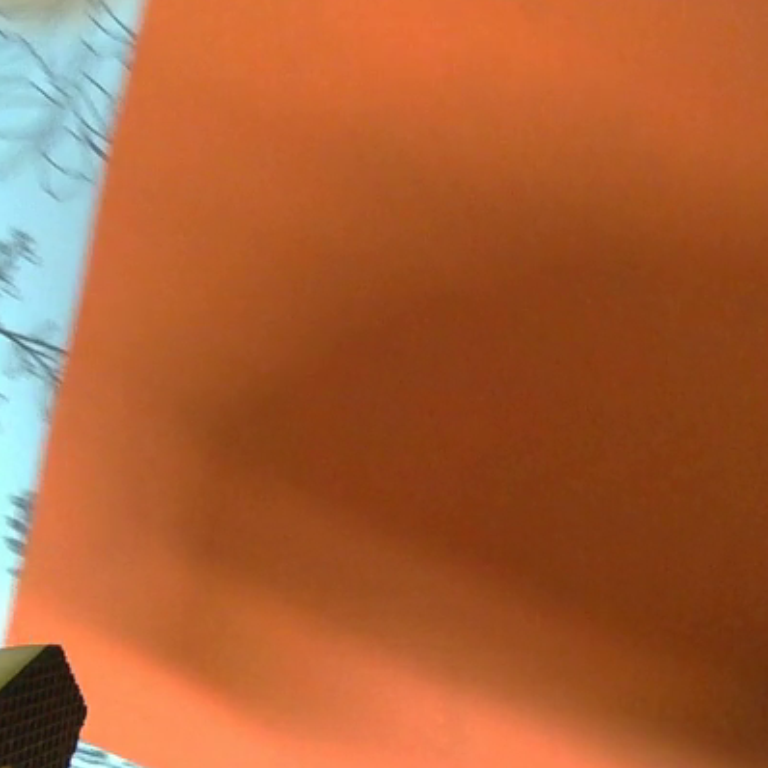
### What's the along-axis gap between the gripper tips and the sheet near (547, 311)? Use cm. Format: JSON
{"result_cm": 2.5}

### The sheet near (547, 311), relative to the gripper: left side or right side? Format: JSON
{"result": "right"}

